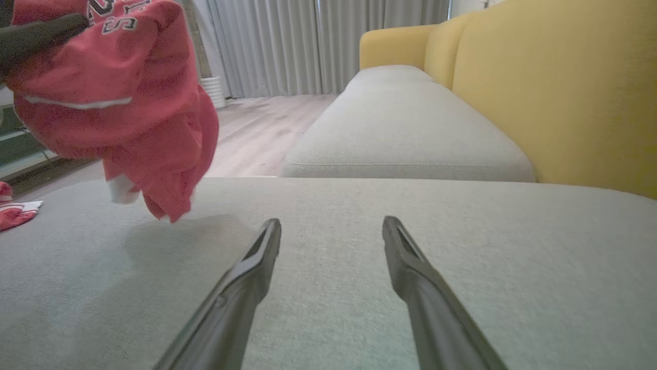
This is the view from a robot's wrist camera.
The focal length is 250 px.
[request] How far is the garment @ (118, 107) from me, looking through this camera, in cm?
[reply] 18.0 cm
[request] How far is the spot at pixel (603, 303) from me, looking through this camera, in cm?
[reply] 17.3 cm
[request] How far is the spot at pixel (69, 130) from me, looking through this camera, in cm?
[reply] 17.1 cm
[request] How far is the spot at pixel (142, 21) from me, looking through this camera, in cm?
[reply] 17.1 cm
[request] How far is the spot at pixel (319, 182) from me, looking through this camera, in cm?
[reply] 39.1 cm
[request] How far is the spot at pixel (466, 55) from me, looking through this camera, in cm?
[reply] 109.5 cm
